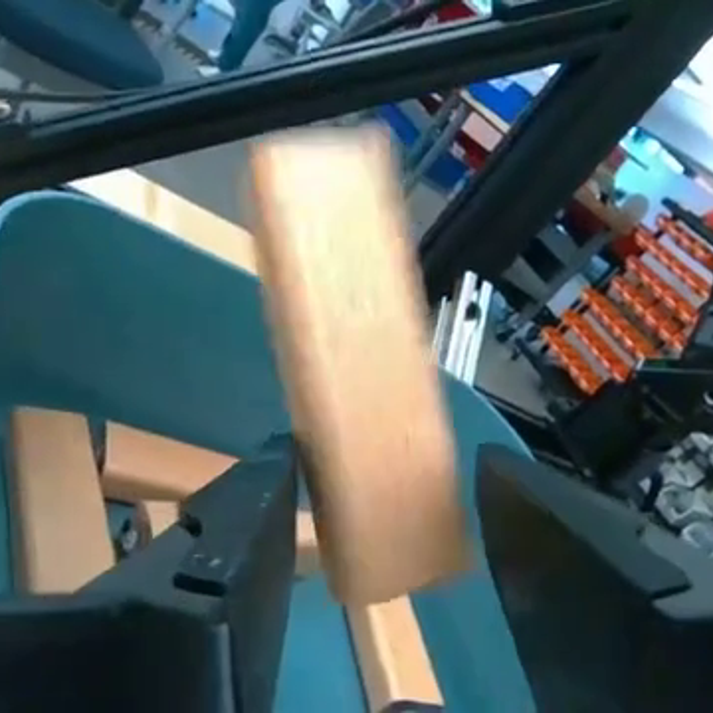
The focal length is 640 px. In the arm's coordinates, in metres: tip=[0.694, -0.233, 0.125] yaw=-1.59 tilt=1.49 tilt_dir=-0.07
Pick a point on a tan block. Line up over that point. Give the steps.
Tan block: at (351, 387)
Spot straight below the gripper: (391, 475)
Offset right in the image ~ -0.015 m
Offset up in the image ~ 0.001 m
Image right, in the arm's axes = (cos(yaw), sin(yaw)) = (cos(-1.59), sin(-1.59)) = (-0.019, -1.000)
Image up, in the arm's axes = (-sin(yaw), cos(yaw)) = (1.000, -0.019)
Move = offset right * image right + offset up * image up = -0.015 * (-0.019, -1.000) + 0.001 * (1.000, -0.019) = (0.001, 0.015) m
Goal = tip + move = (0.694, -0.233) + (0.001, 0.015) = (0.695, -0.218) m
Distance to move = sqrt(0.001**2 + 0.015**2) = 0.015 m
Lined up before moving (within 0.02 m)? 0.015 < 0.02, so yes
